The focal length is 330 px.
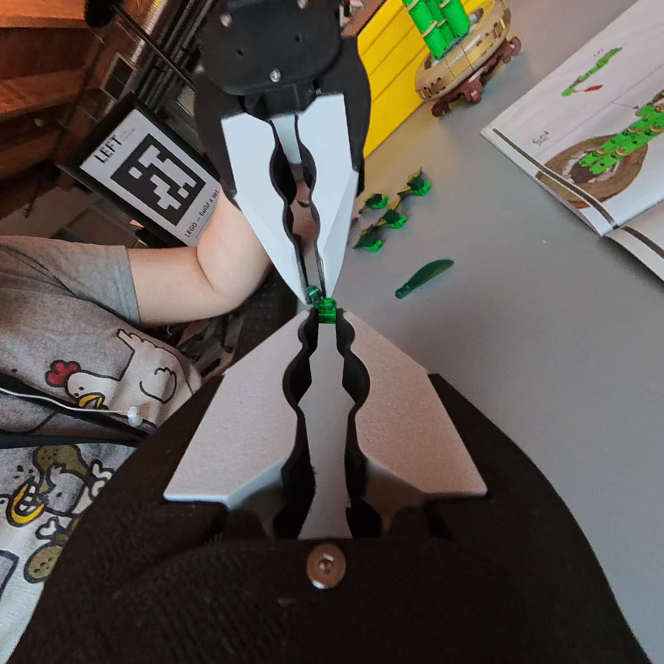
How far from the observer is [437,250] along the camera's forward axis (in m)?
0.26

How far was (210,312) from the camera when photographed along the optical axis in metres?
0.46

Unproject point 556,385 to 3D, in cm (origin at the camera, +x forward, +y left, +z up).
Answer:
(14.1, -9.8, -2.3)

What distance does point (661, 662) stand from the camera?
8.5 cm

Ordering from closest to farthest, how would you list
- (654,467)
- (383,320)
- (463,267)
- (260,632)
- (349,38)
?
(260,632) → (654,467) → (349,38) → (463,267) → (383,320)

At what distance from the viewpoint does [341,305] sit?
31.6cm

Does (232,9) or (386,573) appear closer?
(386,573)

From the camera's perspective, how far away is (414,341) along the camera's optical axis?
0.718 ft

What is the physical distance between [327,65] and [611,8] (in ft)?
0.91

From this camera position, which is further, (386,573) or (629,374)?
(629,374)

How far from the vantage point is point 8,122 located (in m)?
4.85

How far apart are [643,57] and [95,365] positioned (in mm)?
503

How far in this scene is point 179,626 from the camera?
4.3 cm

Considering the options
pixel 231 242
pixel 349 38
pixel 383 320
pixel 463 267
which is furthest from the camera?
pixel 231 242

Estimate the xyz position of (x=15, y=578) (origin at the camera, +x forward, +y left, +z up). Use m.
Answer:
(0.229, 0.226, -0.176)

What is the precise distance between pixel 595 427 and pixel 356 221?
1.097ft

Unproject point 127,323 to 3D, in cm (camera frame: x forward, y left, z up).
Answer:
(41.8, 26.3, 1.1)

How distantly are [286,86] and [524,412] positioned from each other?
0.641ft

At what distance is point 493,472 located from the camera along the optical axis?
0.221 feet

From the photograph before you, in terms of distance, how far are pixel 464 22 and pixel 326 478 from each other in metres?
0.43

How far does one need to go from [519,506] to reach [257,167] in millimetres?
172

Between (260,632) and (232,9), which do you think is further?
(232,9)

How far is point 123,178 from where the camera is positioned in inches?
27.79
